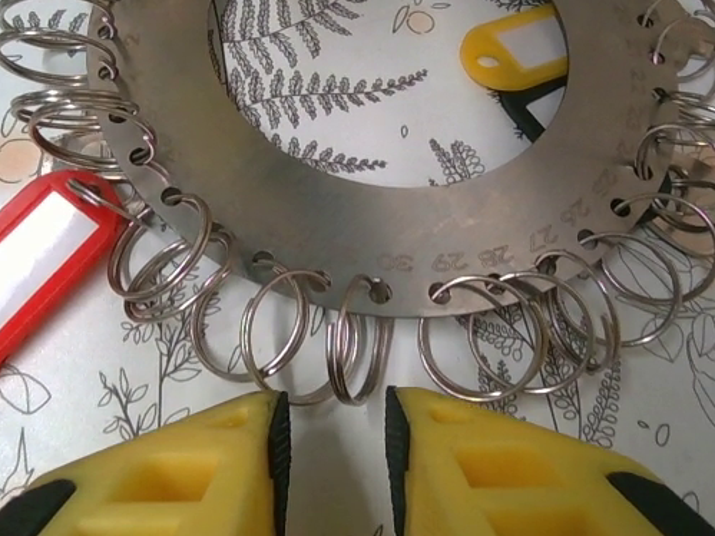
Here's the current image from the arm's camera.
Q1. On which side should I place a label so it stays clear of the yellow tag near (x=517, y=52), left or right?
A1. left

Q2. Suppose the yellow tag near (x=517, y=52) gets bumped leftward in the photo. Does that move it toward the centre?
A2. yes

